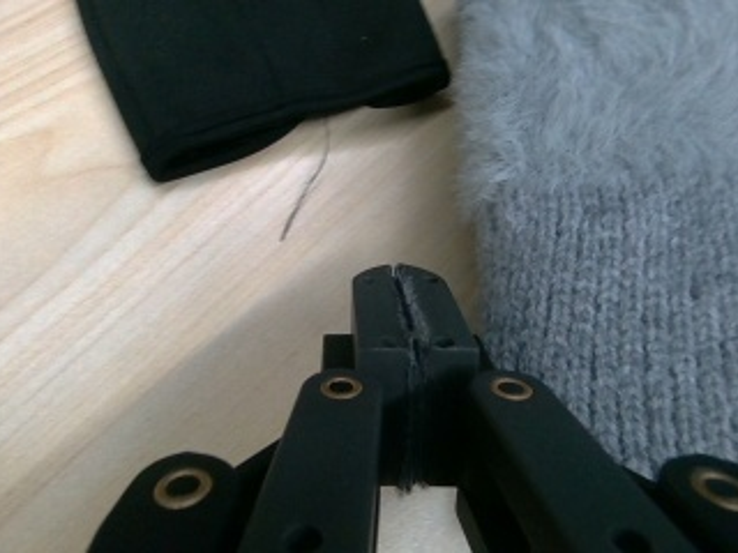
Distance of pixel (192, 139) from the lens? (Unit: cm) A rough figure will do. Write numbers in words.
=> thirteen centimetres
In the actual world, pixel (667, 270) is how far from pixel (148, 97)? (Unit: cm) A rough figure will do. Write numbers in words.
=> thirteen centimetres
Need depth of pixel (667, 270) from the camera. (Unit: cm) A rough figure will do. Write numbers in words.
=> ten centimetres
